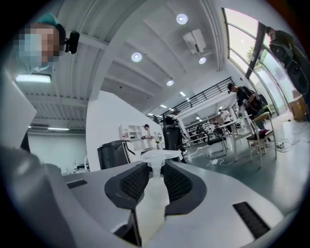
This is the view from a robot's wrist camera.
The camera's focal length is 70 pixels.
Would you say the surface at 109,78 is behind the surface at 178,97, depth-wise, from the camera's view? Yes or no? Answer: No.
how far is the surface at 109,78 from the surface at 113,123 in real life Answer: Close to 3.82 meters.
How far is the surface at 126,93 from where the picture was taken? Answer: Roughly 6.00 meters.
